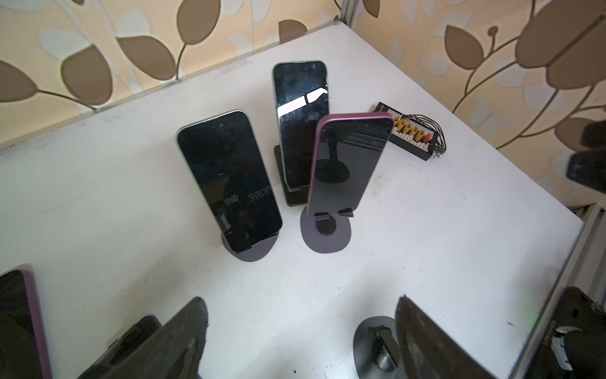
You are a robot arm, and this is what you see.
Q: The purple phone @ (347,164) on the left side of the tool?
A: No.
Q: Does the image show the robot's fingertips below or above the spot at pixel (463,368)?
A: Above.
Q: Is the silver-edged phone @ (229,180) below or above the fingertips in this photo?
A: Above.
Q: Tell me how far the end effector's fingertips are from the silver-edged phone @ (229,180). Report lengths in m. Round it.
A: 0.16
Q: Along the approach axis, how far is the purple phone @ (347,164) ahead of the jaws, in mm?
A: 145
